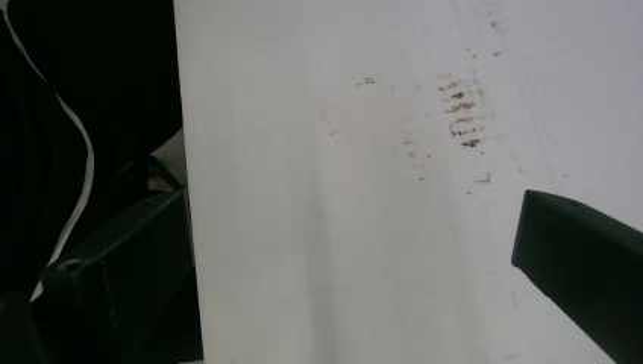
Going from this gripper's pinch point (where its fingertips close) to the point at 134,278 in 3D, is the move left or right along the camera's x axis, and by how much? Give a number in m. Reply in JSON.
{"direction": "left", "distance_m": 0.049}

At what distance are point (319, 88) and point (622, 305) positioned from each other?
0.248m

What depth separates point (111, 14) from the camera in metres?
0.392

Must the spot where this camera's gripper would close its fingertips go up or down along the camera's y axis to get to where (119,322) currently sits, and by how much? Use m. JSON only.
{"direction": "down", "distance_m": 0.020}

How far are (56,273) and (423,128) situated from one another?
268mm

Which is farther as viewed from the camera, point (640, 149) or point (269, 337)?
point (640, 149)

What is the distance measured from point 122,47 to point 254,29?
20.1cm

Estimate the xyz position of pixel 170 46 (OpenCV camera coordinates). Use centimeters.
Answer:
(-18.5, -16.9, 40.6)

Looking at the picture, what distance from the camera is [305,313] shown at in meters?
0.244

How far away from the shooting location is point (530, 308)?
0.252 metres

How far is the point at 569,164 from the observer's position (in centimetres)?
27.9

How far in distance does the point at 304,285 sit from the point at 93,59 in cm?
35.7

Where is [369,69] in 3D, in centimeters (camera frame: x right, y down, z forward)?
(4.3, -10.0, 29.0)

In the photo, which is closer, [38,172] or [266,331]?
[266,331]

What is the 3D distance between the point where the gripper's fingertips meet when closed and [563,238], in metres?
0.060

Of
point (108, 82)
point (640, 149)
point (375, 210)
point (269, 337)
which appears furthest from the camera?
point (108, 82)

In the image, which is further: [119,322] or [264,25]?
[264,25]

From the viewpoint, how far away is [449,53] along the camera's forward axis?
0.977 feet

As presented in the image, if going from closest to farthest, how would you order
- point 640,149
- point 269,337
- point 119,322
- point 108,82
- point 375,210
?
point 119,322 → point 269,337 → point 375,210 → point 640,149 → point 108,82

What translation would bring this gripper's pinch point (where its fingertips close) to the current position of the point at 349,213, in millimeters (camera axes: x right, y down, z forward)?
(14, 16, 149)

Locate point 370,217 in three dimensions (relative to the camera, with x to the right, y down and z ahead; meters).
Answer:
(0.040, 0.028, 0.261)

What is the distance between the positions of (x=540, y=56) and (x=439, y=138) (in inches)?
5.19

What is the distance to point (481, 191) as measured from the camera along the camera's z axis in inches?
10.64

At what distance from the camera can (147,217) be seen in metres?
0.076

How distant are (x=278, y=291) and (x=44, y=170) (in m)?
0.256

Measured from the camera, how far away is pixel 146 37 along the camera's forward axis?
0.398 meters

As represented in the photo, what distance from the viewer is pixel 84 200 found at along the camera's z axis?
1.098ft
